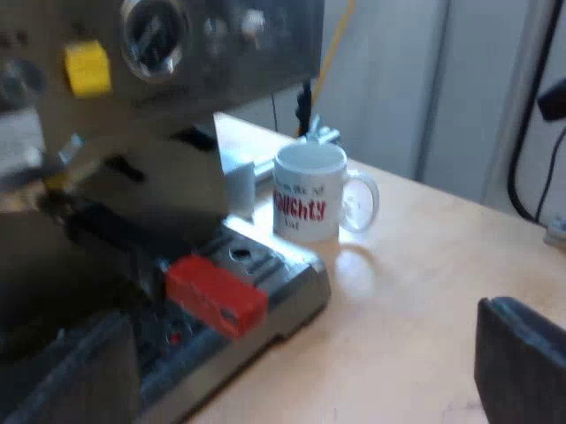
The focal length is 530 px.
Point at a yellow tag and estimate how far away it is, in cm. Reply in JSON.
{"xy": [87, 66], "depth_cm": 24.7}
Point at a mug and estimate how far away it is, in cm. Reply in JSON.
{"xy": [308, 203], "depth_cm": 57.9}
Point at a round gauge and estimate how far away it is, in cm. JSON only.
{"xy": [156, 36], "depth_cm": 27.7}
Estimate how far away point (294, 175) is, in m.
0.566
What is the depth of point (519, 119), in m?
1.365
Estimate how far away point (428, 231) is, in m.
0.641
